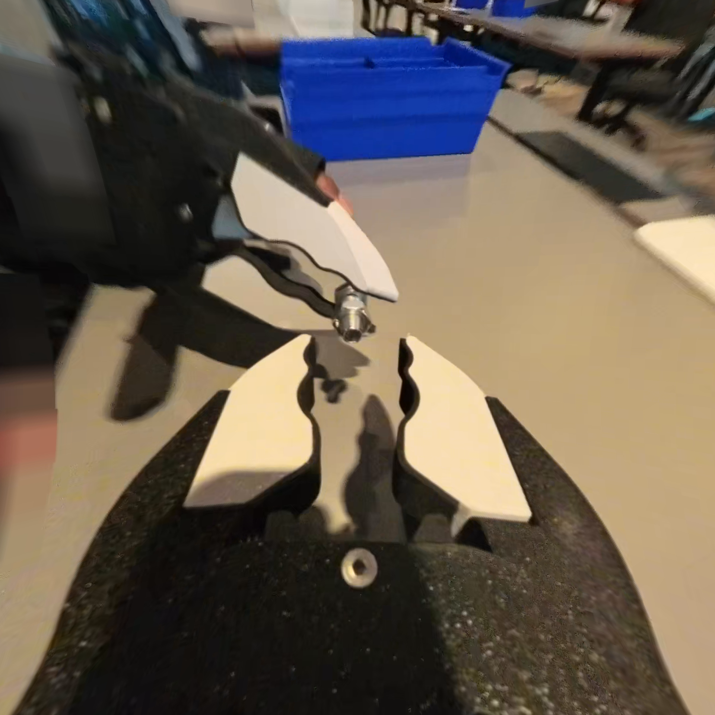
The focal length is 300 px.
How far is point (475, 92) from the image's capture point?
403mm

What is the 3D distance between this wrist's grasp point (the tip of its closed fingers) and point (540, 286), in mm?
235

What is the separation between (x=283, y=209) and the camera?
13.1 centimetres

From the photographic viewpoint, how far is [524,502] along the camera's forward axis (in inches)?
2.44

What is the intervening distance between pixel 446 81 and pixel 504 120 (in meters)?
0.268

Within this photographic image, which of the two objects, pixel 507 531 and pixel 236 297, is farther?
pixel 236 297

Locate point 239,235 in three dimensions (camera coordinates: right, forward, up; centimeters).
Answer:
(-6.4, 16.2, 6.6)

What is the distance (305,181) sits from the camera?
124mm

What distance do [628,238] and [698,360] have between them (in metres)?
0.174

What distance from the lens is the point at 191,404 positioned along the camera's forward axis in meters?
0.202

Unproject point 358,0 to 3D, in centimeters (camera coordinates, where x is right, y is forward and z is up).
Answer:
(1.8, 423.4, 503.2)

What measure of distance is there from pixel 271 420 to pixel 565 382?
229 millimetres

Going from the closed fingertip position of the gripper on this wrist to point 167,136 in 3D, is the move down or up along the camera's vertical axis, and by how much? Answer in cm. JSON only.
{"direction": "up", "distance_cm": 7.7}

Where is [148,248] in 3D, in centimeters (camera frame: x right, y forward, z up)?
(-10.0, 14.4, 5.2)

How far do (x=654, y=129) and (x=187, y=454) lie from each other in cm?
470.9

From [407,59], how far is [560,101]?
13.816ft

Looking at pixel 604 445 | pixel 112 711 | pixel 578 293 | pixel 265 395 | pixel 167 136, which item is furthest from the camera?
pixel 578 293

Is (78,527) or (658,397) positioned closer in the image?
(78,527)

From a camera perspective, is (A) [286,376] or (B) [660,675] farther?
(A) [286,376]

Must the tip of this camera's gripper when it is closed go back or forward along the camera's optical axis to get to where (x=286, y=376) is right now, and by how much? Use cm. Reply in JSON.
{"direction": "back", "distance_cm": 4.7}

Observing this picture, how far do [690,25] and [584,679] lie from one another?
13.058 feet

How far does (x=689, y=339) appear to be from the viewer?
0.831 ft

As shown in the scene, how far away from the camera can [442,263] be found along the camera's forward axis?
30.4cm

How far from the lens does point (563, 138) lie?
52.5cm

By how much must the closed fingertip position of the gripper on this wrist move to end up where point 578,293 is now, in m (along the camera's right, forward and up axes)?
(0.210, 0.141, 0.050)

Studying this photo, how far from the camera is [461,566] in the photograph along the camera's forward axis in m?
0.049

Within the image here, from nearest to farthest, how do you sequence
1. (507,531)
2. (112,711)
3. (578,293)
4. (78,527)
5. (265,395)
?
1. (112,711)
2. (507,531)
3. (265,395)
4. (78,527)
5. (578,293)
